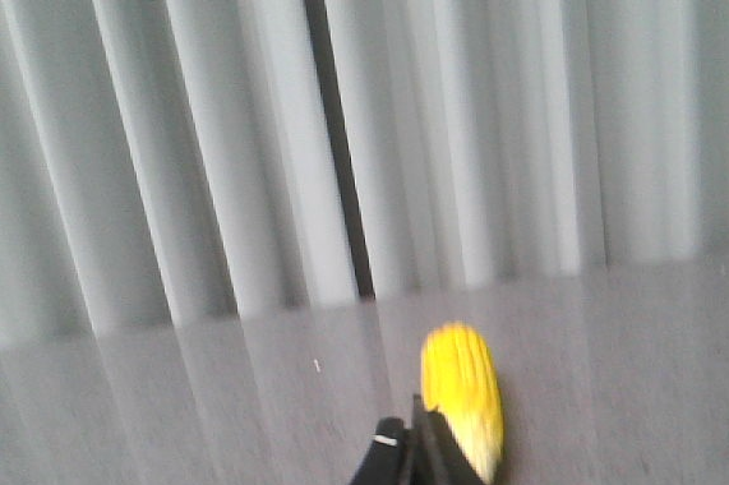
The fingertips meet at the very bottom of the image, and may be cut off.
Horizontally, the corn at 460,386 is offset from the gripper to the right.
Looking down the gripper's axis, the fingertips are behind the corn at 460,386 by 23.7 cm.
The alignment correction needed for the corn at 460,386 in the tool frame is 3.0 cm to the right and 11.5 cm down.
